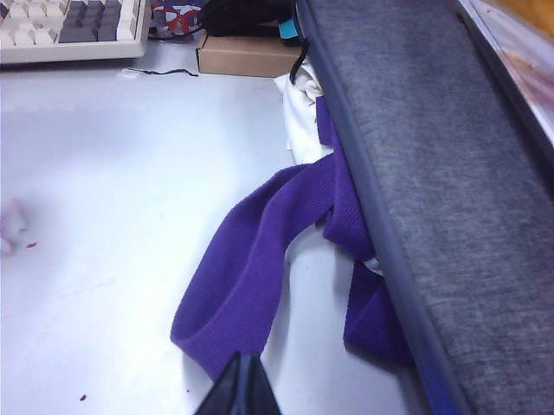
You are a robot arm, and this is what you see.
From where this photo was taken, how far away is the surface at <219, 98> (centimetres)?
42.2

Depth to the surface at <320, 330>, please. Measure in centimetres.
23.2

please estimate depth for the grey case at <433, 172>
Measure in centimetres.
20.8

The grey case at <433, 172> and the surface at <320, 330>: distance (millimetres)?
110

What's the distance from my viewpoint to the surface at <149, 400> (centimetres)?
19.8

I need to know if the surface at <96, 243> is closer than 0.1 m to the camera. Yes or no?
No.

